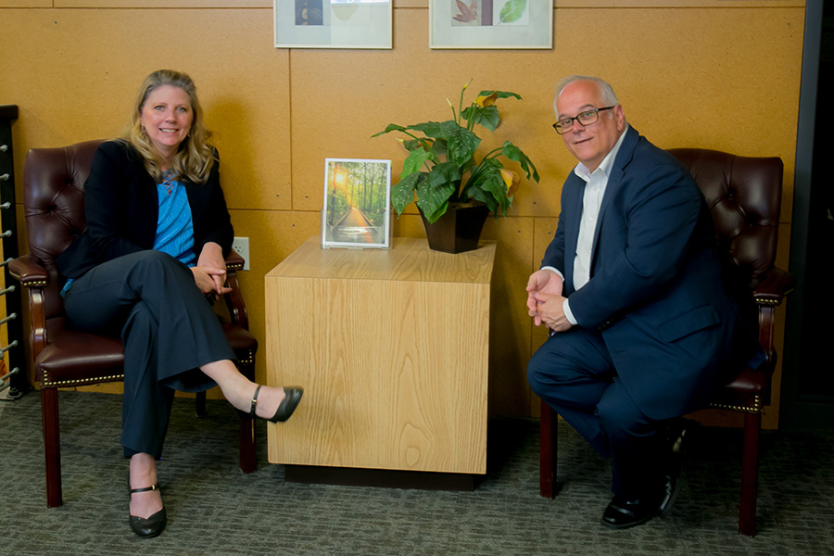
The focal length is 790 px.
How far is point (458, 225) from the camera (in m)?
2.695
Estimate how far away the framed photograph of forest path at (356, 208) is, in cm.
278.9
